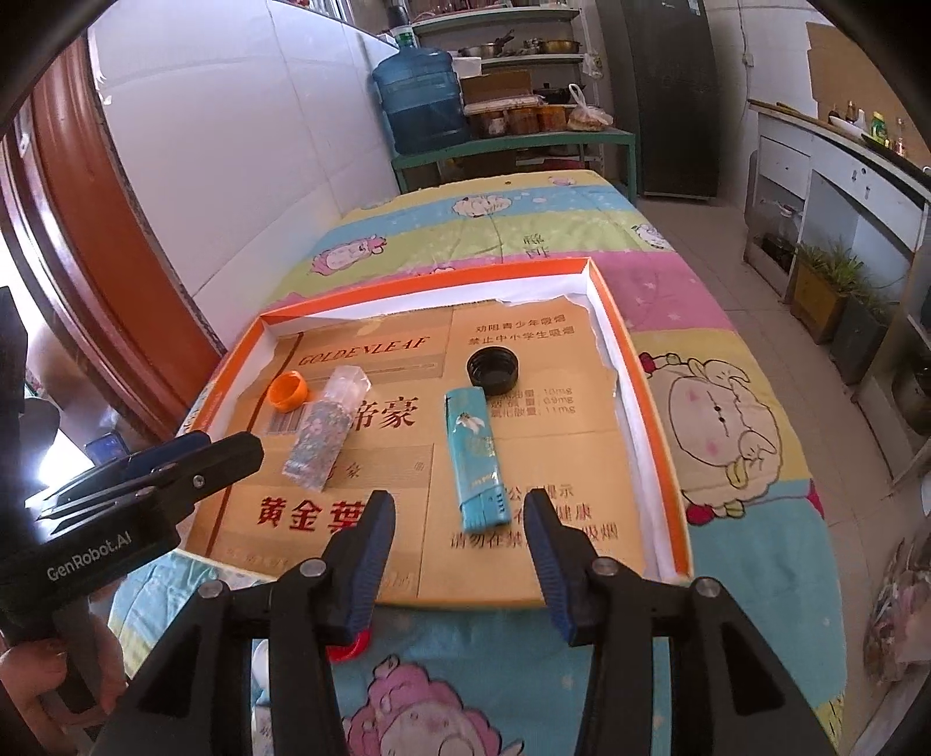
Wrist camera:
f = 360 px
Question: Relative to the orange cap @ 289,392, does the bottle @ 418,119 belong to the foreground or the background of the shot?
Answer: the background

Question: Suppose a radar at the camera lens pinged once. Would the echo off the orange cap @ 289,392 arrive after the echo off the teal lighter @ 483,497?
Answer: yes

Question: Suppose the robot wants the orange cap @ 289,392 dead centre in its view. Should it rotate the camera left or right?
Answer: left

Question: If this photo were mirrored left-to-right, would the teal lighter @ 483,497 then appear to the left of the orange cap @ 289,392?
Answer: yes

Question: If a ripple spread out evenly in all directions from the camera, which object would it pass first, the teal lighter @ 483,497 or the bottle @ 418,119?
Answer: the teal lighter

